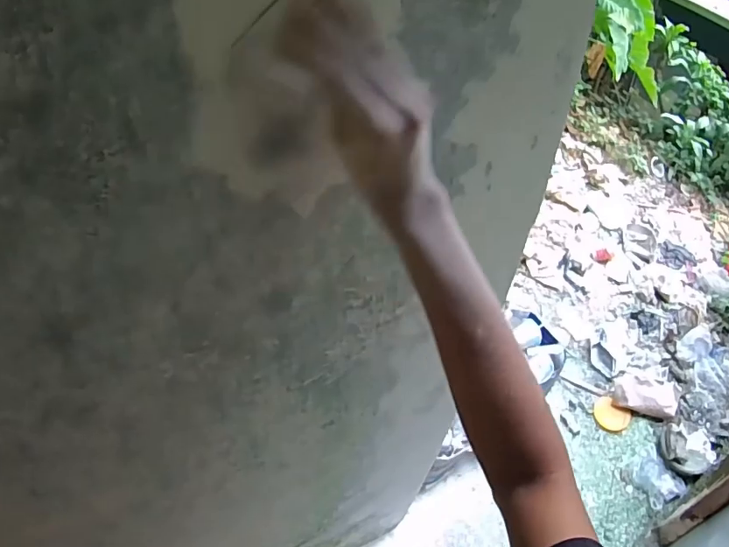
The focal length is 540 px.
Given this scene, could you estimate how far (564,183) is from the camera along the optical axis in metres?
2.93

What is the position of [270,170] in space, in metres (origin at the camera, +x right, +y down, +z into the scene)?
(-0.067, -0.075, 0.382)

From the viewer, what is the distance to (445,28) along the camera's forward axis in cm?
38.1

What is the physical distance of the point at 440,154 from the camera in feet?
1.55

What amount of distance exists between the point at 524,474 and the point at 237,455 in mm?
408

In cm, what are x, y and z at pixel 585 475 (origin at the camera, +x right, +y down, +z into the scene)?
(79.2, 68.6, 167.4)

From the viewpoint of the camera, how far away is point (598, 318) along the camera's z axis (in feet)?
7.24

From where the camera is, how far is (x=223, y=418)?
22.51 inches

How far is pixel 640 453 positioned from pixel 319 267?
175.6 cm

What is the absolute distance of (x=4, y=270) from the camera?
0.993ft

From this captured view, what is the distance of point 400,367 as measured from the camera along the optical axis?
71.1cm

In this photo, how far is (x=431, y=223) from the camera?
1.248ft

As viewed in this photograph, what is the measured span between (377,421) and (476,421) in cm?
43.1

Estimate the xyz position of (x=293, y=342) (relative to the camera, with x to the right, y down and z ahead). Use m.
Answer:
(-0.073, 0.070, 0.546)

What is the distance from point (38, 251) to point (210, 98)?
0.15m

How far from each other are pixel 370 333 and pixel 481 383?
0.24 m

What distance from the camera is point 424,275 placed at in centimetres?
38.5
